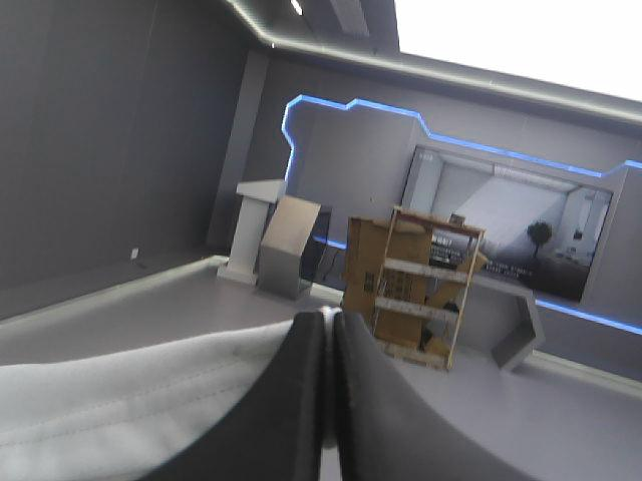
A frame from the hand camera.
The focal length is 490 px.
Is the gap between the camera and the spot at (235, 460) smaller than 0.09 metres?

yes

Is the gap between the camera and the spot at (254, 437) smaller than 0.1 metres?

yes

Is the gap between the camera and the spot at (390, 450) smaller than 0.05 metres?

no

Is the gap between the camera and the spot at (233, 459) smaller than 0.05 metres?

no

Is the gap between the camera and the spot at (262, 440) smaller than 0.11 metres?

yes

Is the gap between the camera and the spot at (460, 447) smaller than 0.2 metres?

yes

